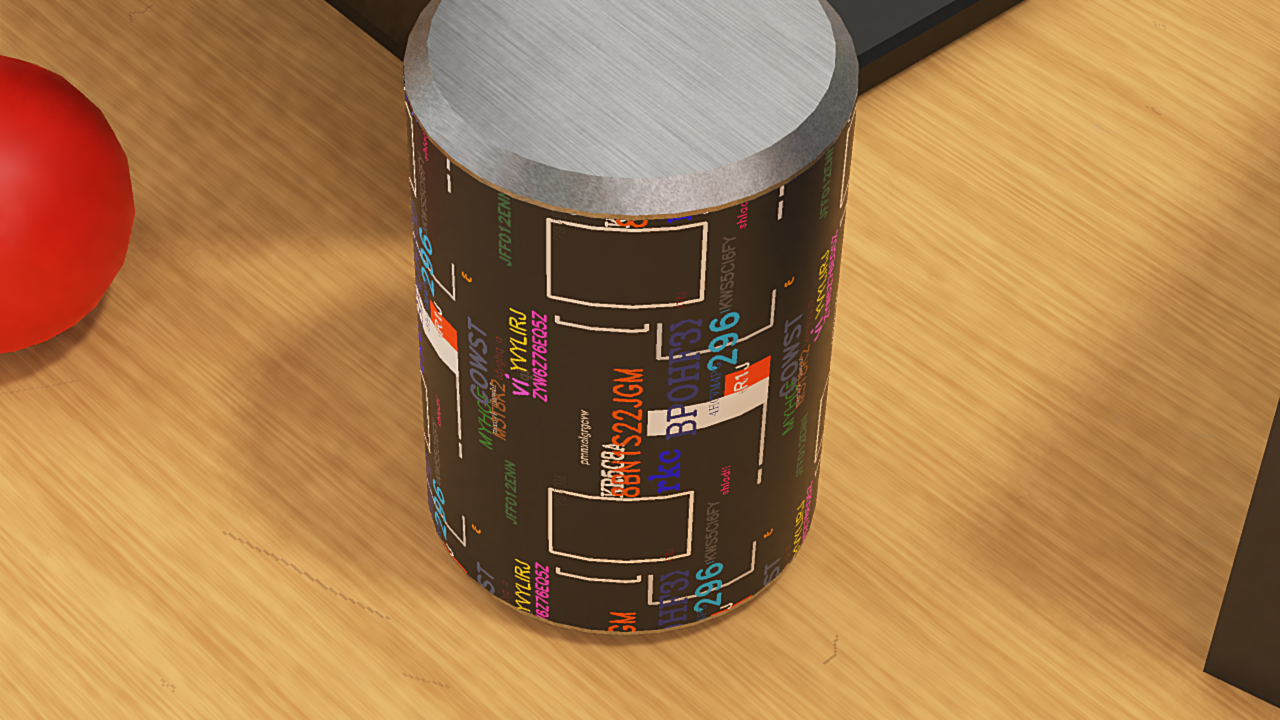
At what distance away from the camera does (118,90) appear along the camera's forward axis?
0.582 metres

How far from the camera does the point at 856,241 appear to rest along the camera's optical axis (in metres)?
0.552

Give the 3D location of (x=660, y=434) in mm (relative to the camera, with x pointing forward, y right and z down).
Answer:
(434, 3, 12)

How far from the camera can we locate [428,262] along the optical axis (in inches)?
17.10

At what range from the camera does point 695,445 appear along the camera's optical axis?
0.438m

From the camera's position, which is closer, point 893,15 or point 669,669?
point 669,669

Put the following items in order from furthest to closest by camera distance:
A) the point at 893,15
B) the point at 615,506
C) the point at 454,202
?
the point at 893,15, the point at 615,506, the point at 454,202

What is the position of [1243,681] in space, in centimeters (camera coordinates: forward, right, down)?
(46.9, 10.8, 5.8)

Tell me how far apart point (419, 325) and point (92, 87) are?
0.162 m

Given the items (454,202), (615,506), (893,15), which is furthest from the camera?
(893,15)

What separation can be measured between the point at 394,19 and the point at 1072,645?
8.07 inches

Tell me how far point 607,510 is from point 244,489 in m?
0.087

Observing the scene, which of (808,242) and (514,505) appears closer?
(808,242)

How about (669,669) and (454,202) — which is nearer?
(454,202)

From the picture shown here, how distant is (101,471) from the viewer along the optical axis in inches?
19.77

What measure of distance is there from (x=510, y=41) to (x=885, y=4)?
0.187 meters

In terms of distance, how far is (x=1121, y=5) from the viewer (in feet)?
2.006

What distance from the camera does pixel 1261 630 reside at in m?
0.458

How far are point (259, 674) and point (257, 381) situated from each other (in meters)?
0.074

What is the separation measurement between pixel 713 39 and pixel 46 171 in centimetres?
14.2

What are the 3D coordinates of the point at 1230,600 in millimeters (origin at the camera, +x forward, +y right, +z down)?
(458, 103, 42)

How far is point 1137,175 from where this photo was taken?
22.40 inches

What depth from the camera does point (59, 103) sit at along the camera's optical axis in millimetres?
501
